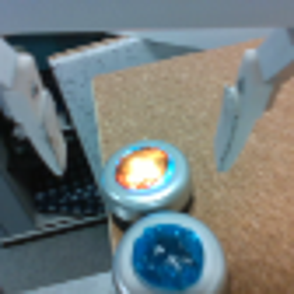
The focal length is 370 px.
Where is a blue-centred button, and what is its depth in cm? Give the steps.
Location: (166, 257)
Edges: (134, 257), (201, 257)
Size in the image = 201 - 134 = 67 px
Real size ~ 3.9 cm
Distance from the camera = focal length * real size / size in the image = 370 * 3.9 / 67 = 21.5 cm
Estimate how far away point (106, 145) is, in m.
0.356
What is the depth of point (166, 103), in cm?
38.9
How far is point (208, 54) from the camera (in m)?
0.444
